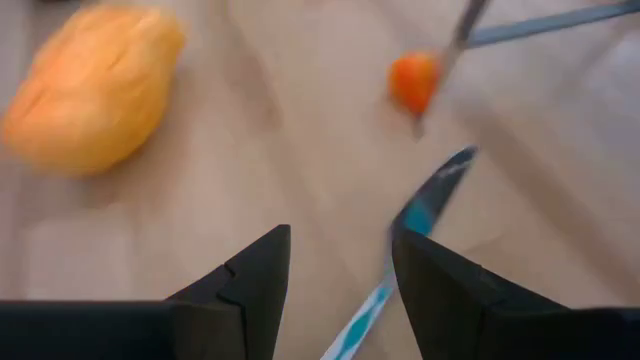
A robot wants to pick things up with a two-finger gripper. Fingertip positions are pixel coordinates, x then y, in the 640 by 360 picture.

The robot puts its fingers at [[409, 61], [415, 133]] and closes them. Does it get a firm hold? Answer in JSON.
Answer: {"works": true}

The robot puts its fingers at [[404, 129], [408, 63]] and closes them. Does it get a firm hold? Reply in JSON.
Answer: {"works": true}

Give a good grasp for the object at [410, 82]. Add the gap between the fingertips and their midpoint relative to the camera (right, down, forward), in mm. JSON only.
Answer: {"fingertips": [[361, 90], [454, 100]], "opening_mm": 61, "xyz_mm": [58, -56, 209]}

